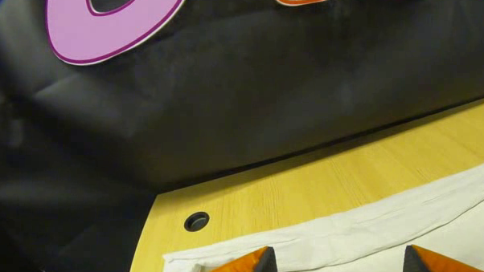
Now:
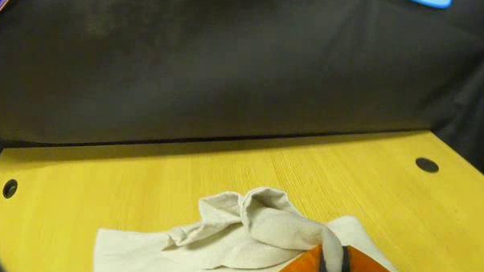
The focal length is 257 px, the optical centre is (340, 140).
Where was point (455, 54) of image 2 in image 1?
out of view
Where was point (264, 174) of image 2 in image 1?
[445, 141]
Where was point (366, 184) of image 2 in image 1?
out of view
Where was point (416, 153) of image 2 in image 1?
out of view
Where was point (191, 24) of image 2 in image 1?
[368, 41]
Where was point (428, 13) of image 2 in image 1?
out of view
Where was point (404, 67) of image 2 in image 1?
out of view
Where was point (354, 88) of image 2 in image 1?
[473, 64]
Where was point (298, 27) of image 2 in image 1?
[430, 30]
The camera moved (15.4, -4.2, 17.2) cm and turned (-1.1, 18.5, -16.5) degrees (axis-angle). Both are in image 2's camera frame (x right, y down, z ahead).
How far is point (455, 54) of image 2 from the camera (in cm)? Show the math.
Match in image 1: out of view, so can't triangulate
Depth by eye ≈ 48.5 cm
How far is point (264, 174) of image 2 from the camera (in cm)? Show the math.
Match in image 1: (445, 141)
Lens distortion: too large to triangulate
Depth by eye ≈ 38.1 cm
